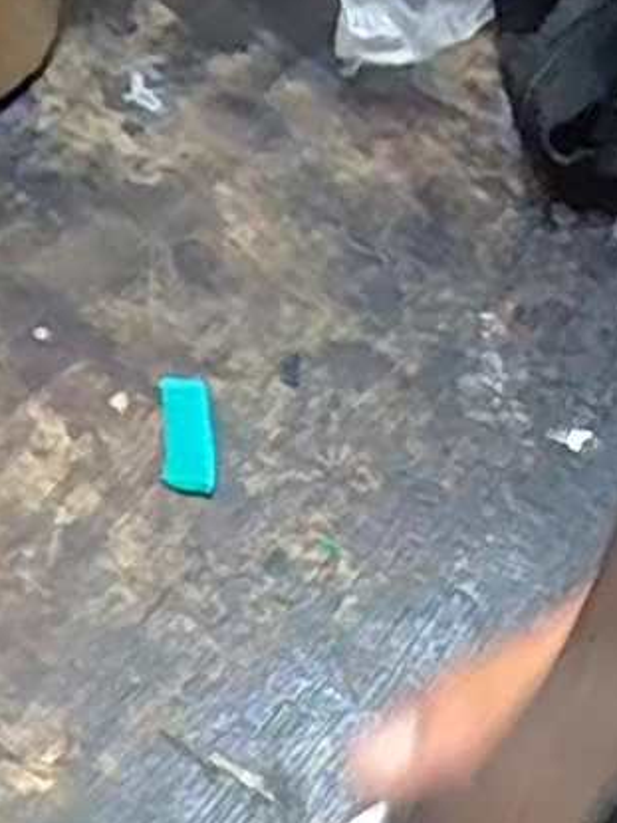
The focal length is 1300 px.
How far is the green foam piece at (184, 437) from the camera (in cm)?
35.6
